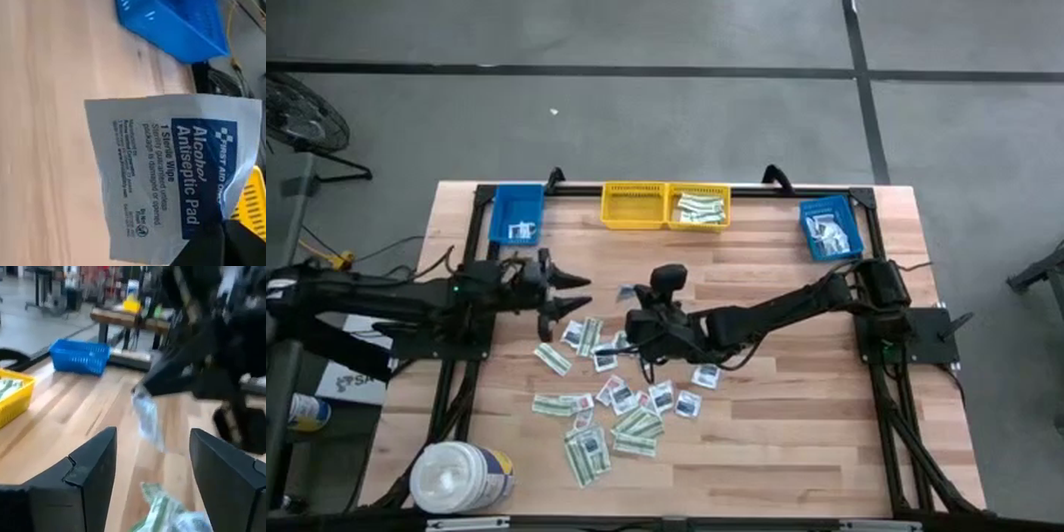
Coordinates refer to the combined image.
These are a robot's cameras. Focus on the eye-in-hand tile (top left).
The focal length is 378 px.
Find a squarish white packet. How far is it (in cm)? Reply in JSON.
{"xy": [174, 177], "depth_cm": 11.0}
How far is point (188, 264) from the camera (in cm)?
7.5
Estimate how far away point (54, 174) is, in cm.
26.6
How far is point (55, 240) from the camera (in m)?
0.251
